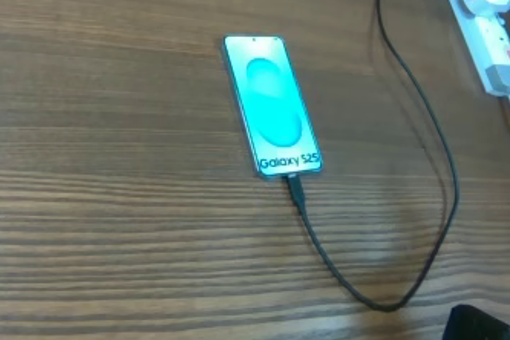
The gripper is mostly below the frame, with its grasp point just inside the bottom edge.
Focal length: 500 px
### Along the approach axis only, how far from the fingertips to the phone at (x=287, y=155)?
33.7 cm

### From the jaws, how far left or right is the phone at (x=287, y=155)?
right 7.5 cm

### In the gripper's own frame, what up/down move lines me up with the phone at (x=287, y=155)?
down 12.7 cm

